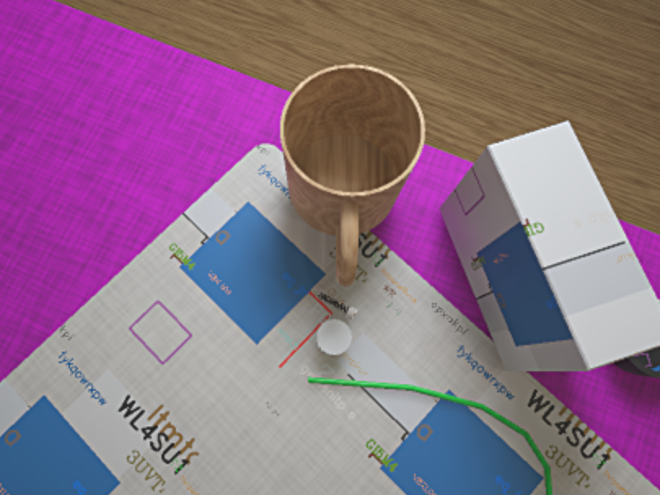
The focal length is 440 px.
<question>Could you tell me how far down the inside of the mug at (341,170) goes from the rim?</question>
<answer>Roughly 7 cm</answer>
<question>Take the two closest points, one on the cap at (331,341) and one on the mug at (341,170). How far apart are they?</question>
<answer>Roughly 2 cm</answer>
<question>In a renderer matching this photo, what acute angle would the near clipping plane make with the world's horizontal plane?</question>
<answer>Roughly 16°</answer>
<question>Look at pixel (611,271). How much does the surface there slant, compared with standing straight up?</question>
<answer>Roughly 90°</answer>
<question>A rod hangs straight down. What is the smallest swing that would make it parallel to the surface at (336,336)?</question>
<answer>Roughly 90°</answer>
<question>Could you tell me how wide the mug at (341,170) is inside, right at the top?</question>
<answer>Roughly 7 cm</answer>
